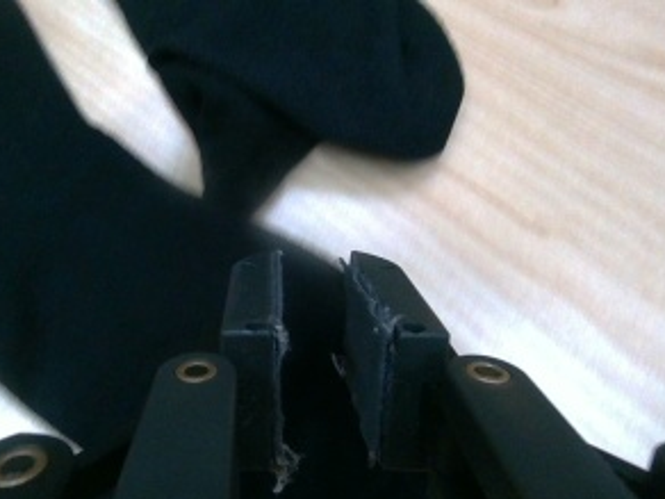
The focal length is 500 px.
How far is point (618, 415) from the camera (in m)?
0.144
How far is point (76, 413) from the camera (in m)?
0.128
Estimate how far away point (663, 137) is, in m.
0.178
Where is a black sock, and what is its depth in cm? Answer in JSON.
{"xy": [290, 74], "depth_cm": 17.2}
